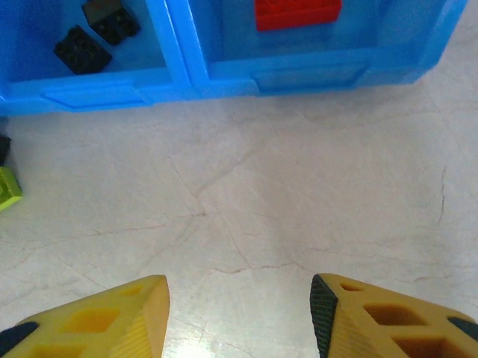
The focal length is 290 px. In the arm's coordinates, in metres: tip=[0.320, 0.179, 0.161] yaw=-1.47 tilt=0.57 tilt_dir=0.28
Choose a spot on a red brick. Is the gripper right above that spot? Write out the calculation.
Red brick: pixel (298, 12)
Where the gripper would land: (260, 241)
Offset right in the picture ~ 0.033 m
Offset up in the picture ~ 0.174 m
Picture right, in the arm's axes = (cos(yaw), sin(yaw)) = (cos(-1.47), sin(-1.47)) = (0.101, -0.995)
Picture up, in the arm's axes = (-sin(yaw), cos(yaw)) = (0.995, 0.101)
Move = offset right * picture right + offset up * picture up = 0.033 * (0.101, -0.995) + 0.174 * (0.995, 0.101) = (0.176, -0.015) m
Target = tip + move = (0.320, 0.179) + (0.176, -0.015) = (0.496, 0.164) m
Length of the move = sqrt(0.176**2 + (-0.015)**2) = 0.177 m
Lined up (within 0.02 m)? 0.177 >= 0.02, so no
